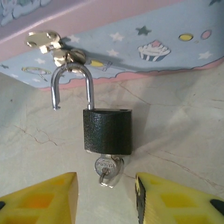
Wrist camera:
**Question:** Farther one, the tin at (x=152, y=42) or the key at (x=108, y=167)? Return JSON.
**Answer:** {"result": "key"}

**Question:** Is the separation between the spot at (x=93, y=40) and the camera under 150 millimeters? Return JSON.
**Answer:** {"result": true}

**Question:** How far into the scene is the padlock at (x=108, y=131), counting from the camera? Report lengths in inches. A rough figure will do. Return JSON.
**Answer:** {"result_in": 4}

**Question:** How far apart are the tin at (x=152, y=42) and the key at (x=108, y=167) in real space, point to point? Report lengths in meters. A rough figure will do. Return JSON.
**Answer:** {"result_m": 0.08}

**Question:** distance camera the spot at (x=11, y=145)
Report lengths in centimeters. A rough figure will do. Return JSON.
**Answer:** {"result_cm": 19}

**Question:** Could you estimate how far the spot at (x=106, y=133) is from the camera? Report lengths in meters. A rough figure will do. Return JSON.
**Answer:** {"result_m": 0.11}

